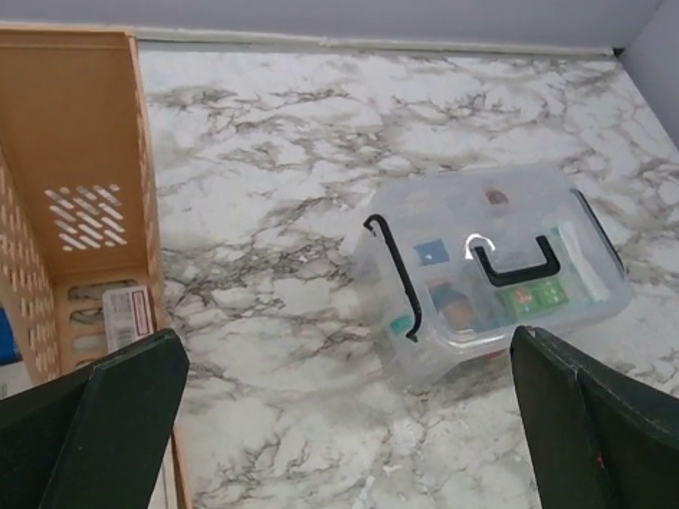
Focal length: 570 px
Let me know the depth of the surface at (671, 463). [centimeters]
6.9 centimeters
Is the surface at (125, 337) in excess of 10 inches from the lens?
yes
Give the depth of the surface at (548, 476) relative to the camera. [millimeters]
118 millimeters
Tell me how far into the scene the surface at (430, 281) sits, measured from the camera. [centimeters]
45.2 centimeters
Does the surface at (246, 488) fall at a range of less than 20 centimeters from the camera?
no
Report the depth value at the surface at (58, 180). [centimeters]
39.8 centimeters
